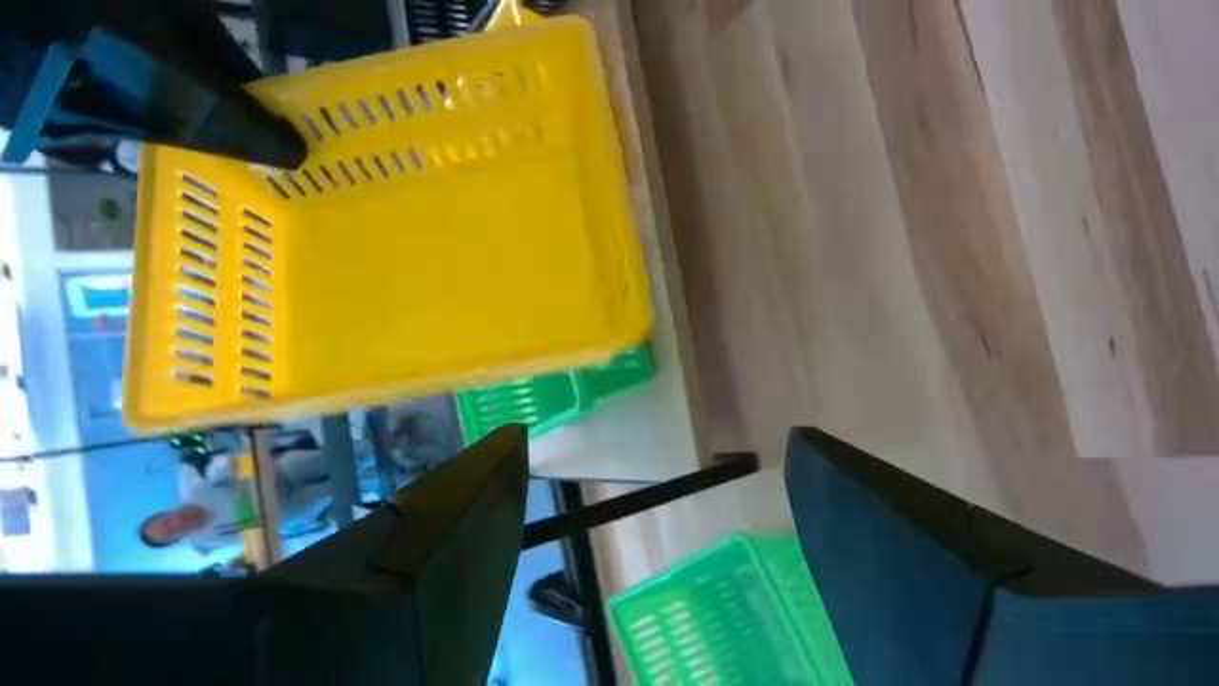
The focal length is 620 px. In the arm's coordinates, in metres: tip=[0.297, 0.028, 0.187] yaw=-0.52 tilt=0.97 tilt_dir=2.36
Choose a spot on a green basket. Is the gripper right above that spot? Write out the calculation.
Green basket: at (720, 625)
Spot straight below the gripper: (1091, 356)
Offset right in the picture ≈ -0.183 m
Offset up in the picture ≈ -0.197 m
Picture right, in the arm's axes = (cos(yaw), sin(yaw)) = (cos(-0.52), sin(-0.52)) = (0.868, -0.497)
Picture up, in the arm's axes = (-sin(yaw), cos(yaw)) = (0.497, 0.868)
Move = offset right · picture right + offset up · picture up = -0.183 · (0.868, -0.497) + (-0.197) · (0.497, 0.868) = (-0.257, -0.080) m
Goal = tip + move = (0.297, 0.028) + (-0.257, -0.080) = (0.040, -0.052) m
Distance to move = √((-0.257)² + (-0.080)²) = 0.269 m
Lined up (within 0.02 m)? 0.269 ≥ 0.02, so no
